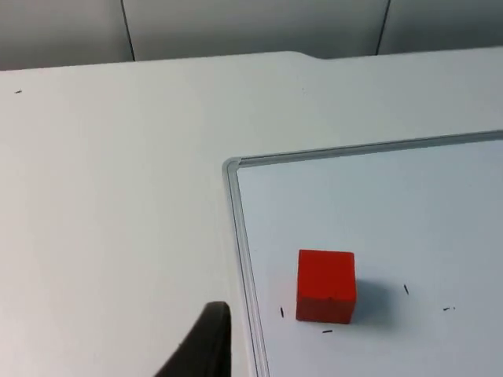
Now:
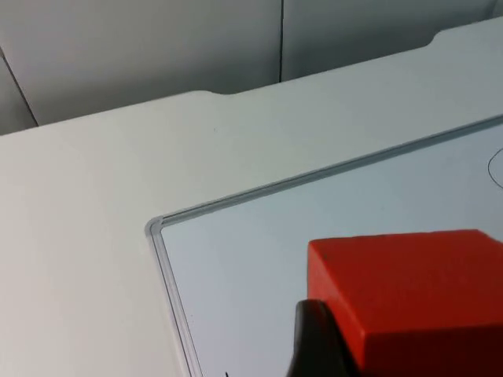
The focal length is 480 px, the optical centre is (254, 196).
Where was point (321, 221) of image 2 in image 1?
[398, 189]
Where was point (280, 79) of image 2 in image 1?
[375, 55]
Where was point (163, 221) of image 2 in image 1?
[241, 161]
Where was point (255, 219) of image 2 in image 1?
[330, 176]
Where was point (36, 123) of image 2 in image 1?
[133, 58]
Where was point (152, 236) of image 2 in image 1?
[227, 173]
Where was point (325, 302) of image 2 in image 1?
on the gripper
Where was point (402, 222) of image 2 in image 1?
[483, 206]
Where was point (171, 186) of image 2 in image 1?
[253, 132]
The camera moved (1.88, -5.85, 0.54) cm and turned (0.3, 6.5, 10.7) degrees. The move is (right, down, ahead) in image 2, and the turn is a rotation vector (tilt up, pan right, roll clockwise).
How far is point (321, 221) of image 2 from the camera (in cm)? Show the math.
Match in image 1: (398, 189)
Lens distortion: small
With the camera's turn undone = (398, 189) rotated by (-0.3, -6.5, -10.7) degrees = (337, 171)
Disparity in y = 171 - 221 = -50 px
Pixels from centre = 171 - 196 = -25 px
Depth = (focal length · move down - pixels from centre · move ahead) / disparity = (480 · (-5.85) - (-25) · 0.54) / (-50) = (-2808 - (-13.5)) / (-50) = -2794.5 / (-50) = 55.9 cm
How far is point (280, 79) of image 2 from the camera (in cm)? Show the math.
Match in image 1: (375, 55)
Lens distortion: small
With the camera's turn undone = (375, 55) rotated by (-0.3, -6.5, -10.7) degrees = (291, 46)
Disparity in y = 46 - 79 = -33 px
Pixels from centre = 46 - 196 = -150 px
Depth = (focal length · move down - pixels from centre · move ahead) / disparity = (480 · (-5.85) - (-150) · 0.54) / (-33) = (-2808 - (-81)) / (-33) = -2727 / (-33) = 82.6 cm
